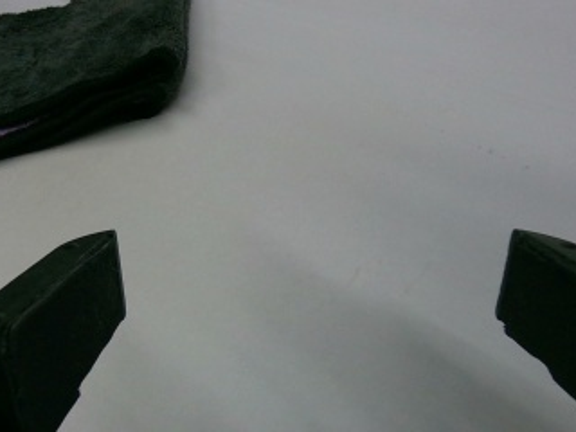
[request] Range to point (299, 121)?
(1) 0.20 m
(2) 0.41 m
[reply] 1
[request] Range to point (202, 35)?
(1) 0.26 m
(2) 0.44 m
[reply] 1
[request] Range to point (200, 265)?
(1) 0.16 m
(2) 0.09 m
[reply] 1
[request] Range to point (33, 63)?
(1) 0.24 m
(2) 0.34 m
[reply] 1
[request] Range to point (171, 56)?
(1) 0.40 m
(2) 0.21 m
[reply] 2
